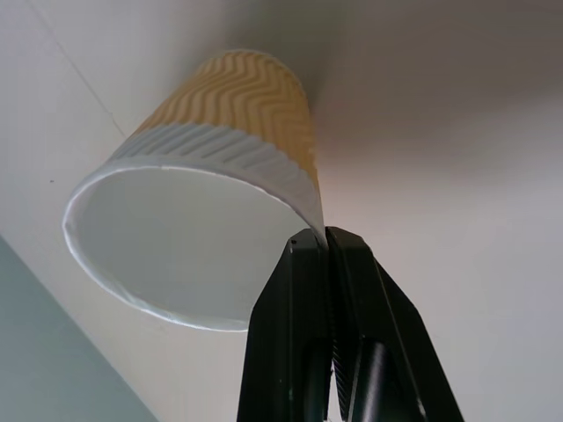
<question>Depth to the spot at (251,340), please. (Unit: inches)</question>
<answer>2.5 in from the camera.</answer>
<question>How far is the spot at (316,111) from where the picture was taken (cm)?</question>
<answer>I'd estimate 15.0 cm.</answer>
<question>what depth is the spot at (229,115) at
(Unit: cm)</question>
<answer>Approximately 9.1 cm.</answer>
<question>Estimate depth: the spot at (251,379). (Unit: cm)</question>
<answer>I'd estimate 5.8 cm.</answer>
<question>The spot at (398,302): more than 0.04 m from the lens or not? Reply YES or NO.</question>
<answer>YES</answer>
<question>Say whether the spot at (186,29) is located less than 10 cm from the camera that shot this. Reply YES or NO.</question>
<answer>NO</answer>
